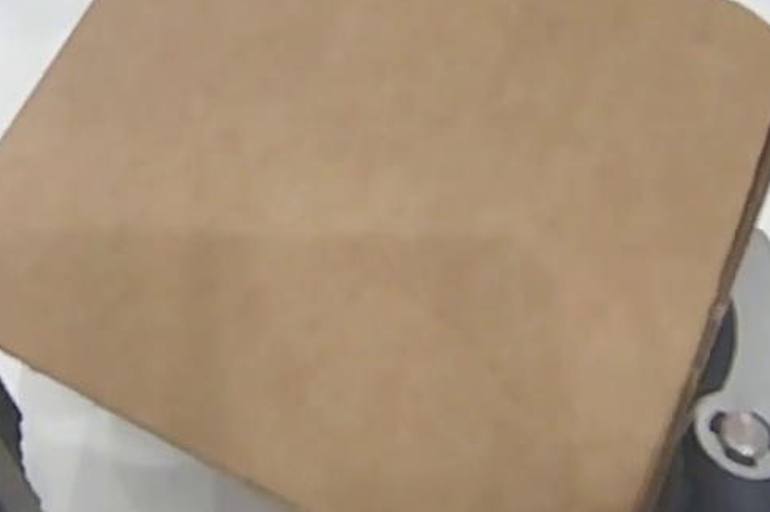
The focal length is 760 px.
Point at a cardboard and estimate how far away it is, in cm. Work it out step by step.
Position in the image: (385, 187)
Edges: (82, 21), (703, 355)
Apparent size = √((703 − 82)² + (355 − 21)²) = 705 px
Actual size ≈ 8.6 cm
Depth = focal length × actual size ÷ apparent size = 760 × 8.6 ÷ 705 = 9.3 cm
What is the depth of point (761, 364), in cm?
9.4
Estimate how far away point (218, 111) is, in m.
0.09
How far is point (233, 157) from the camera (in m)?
0.09
